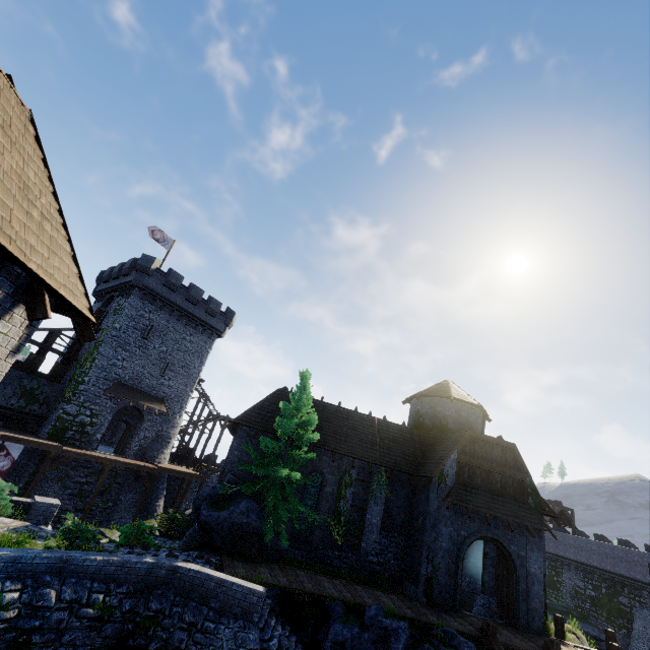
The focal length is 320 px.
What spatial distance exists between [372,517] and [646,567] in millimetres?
32568

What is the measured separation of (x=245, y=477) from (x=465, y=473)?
42.5 ft

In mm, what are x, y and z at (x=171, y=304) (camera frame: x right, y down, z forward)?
(-15268, -2066, 32250)

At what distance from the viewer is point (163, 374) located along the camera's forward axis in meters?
31.5

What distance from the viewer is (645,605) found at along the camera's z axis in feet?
101

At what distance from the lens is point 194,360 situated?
3434 centimetres

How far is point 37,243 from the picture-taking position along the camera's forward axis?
564 centimetres

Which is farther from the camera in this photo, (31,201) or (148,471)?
(148,471)

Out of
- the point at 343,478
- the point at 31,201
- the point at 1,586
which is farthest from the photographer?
the point at 343,478

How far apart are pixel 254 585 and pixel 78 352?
28.1 metres

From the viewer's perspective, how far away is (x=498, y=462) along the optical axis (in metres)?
19.5

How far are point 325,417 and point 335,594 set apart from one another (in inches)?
392

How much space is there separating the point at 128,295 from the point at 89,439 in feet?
41.7

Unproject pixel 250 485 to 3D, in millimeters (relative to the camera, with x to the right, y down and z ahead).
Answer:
(-3840, 8281, 16719)

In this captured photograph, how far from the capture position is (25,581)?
8.02 m

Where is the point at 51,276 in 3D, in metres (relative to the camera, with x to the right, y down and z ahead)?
(-4.97, -0.88, 5.90)

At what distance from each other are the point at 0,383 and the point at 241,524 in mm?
22315

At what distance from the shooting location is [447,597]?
53.4ft

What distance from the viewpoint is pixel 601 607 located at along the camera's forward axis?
34.3 m

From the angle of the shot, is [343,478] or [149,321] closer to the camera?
[343,478]

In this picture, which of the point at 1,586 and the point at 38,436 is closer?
the point at 1,586

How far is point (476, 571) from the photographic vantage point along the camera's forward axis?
2459 cm

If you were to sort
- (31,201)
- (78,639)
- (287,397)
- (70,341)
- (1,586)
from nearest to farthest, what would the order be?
(31,201)
(1,586)
(78,639)
(287,397)
(70,341)
